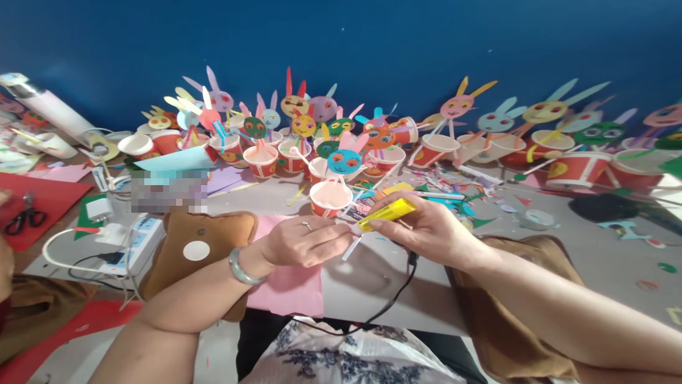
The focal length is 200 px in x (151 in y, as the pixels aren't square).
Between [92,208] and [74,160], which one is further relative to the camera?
[74,160]

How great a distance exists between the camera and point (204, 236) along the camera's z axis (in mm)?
268

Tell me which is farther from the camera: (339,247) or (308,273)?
(308,273)

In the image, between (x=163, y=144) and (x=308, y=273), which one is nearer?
(x=308, y=273)

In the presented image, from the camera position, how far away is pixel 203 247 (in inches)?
10.22

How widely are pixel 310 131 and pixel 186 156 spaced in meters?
0.281

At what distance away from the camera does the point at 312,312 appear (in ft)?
0.981

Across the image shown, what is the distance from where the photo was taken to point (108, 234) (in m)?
0.220

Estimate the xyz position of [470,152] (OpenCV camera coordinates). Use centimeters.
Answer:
(27.3, -11.8, 55.0)

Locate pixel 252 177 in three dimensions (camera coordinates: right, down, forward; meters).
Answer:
(-0.211, -0.045, 0.444)

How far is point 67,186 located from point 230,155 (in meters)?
0.427

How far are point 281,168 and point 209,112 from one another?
0.714 ft

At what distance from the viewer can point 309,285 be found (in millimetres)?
320

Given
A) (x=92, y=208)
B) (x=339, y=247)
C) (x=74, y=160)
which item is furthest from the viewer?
(x=74, y=160)

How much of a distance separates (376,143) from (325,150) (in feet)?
0.316

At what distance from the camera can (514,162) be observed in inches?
24.57

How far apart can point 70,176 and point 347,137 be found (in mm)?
690

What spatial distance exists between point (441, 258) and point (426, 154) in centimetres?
36.2

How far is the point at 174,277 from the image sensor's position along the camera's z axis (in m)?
0.250

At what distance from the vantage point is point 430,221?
0.230 m

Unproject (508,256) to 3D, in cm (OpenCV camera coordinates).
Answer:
(15.4, 8.3, 25.3)

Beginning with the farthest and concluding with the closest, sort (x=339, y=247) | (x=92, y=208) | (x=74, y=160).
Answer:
(x=74, y=160)
(x=92, y=208)
(x=339, y=247)

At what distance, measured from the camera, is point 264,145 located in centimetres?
38.7
